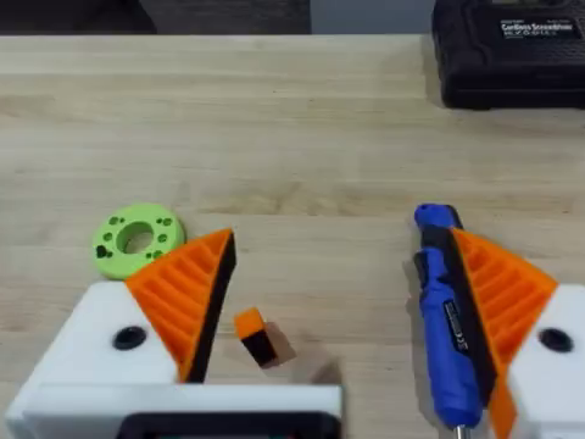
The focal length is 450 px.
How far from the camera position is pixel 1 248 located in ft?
1.653

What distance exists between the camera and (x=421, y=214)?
433 mm

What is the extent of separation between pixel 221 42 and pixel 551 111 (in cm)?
45.7

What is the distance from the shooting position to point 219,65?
0.624 metres

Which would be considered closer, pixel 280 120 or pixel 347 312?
pixel 347 312

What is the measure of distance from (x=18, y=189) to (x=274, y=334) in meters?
0.355

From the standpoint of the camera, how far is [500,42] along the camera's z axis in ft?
1.650

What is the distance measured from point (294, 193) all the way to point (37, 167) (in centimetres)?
31.4

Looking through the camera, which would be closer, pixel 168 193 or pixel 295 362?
pixel 295 362

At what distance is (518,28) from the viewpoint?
51.2 cm

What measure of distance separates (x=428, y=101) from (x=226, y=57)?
0.944ft

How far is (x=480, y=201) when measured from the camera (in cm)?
46.4

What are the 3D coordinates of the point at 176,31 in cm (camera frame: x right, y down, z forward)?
(-53.3, -87.1, 209.7)

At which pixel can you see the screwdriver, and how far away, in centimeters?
(443, 310), 36.7 centimeters

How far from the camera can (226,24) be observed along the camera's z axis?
2.089 meters

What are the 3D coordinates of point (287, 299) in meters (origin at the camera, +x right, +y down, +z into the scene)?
(-0.005, 0.077, 0.433)

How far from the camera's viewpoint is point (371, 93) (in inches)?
22.25

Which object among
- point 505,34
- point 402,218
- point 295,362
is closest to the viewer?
point 295,362
